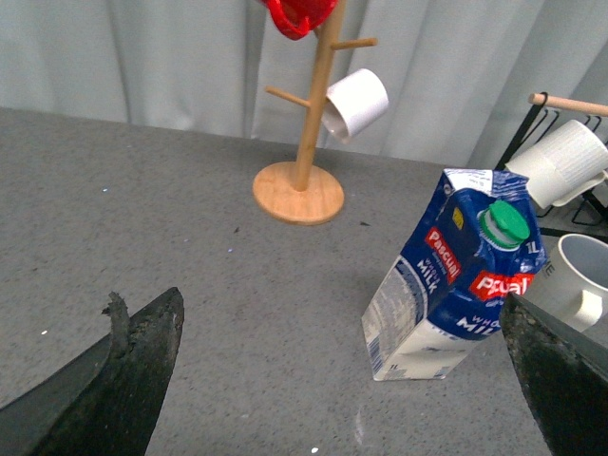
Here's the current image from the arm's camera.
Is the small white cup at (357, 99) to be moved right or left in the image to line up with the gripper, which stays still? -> left
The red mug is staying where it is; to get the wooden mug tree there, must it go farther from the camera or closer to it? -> closer
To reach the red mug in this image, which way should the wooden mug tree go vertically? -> up
